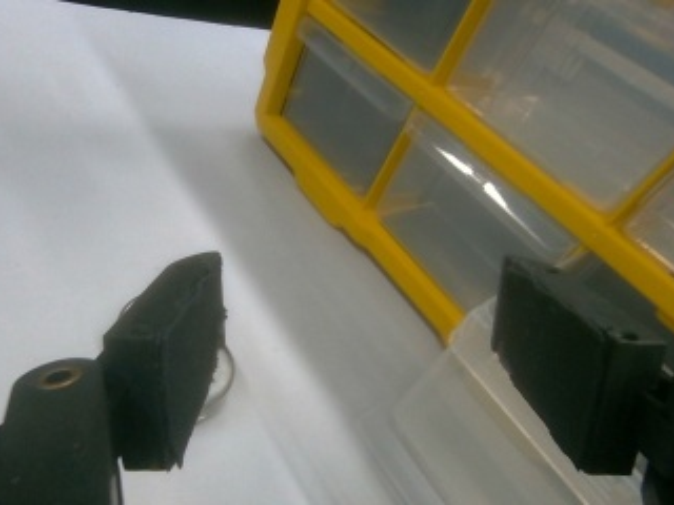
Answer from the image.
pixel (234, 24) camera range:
57 centimeters
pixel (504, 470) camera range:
17 centimeters
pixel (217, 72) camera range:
44 centimeters
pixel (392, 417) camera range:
24 centimeters
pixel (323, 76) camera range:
33 centimeters
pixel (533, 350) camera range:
9 centimeters
